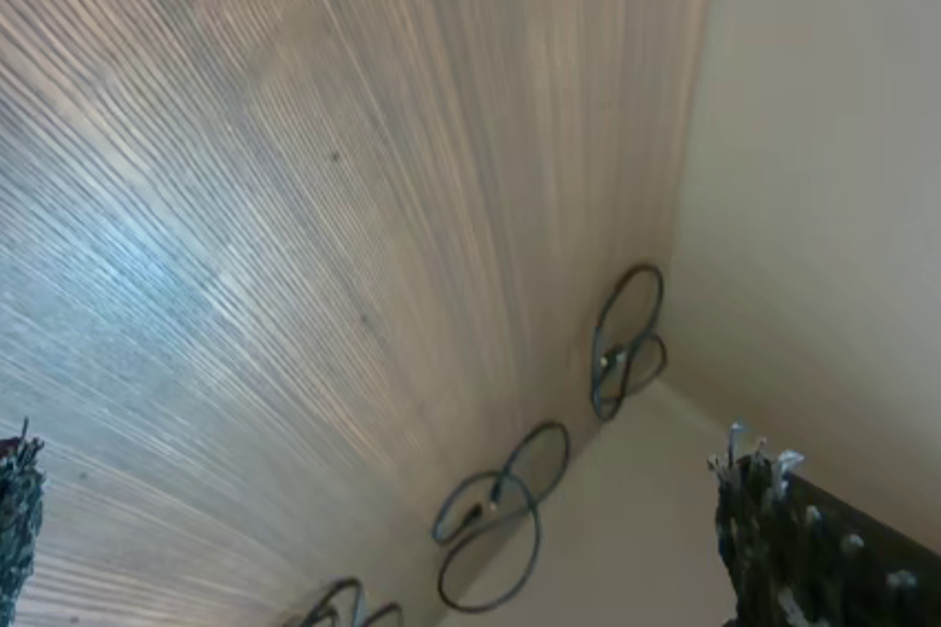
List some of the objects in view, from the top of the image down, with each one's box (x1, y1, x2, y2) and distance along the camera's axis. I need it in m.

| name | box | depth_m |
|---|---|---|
| black cable | [590, 263, 667, 422] | 0.816 |
| black cable | [431, 422, 570, 614] | 0.824 |

